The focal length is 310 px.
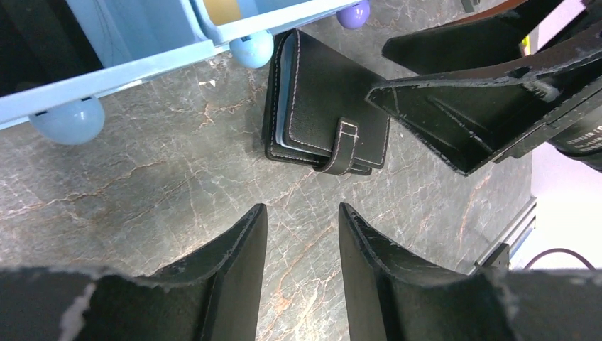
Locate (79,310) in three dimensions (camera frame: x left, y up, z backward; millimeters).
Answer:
(25, -15, -33)

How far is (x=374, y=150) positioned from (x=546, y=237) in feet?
2.188

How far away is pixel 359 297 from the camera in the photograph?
84 mm

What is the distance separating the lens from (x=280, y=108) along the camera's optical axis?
0.171 m

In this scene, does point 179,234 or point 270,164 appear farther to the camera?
point 270,164

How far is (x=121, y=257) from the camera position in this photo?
143mm

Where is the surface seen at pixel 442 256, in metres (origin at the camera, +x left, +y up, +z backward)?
(-0.167, -0.104, -0.373)

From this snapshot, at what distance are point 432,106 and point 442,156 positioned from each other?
33 millimetres

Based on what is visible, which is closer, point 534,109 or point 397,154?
point 534,109

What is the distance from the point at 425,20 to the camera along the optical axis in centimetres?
29.5

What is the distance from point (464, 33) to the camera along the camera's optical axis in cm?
20.9

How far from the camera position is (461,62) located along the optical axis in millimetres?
223

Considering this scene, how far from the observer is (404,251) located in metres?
0.088

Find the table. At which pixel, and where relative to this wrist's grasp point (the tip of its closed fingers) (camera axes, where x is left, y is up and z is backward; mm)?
[141, 163], offset (76, 22, 5)

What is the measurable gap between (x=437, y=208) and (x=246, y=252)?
1.008ft

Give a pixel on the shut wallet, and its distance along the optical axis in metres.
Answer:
(326, 117), 0.188 metres

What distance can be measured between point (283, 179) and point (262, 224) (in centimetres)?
7.5

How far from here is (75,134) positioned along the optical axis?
0.313 feet

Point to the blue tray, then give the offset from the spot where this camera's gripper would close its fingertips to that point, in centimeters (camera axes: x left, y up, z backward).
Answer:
(128, 67), offset (4.0, 4.3, 7.8)
